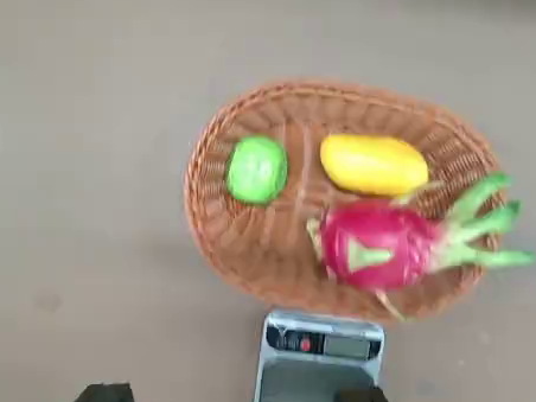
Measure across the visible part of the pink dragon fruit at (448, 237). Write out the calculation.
Physical size ~ 20.0 cm
Endpoints: (330, 274), (516, 217)
Apparent size = sqrt((516 - 330)**2 + (274 - 217)**2) = 195 px
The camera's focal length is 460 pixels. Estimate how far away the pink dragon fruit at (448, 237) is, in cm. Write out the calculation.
Distance from the camera = focal length * physical size / apparent size = 460 * 20.0 / 195 = 47.2 cm
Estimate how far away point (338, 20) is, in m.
0.53
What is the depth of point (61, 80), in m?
0.55
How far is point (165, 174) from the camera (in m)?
0.56
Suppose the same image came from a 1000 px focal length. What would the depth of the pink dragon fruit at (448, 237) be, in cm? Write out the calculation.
Distance from the camera = focal length * physical size / apparent size = 1000 * 20.0 / 195 = 102.6 cm
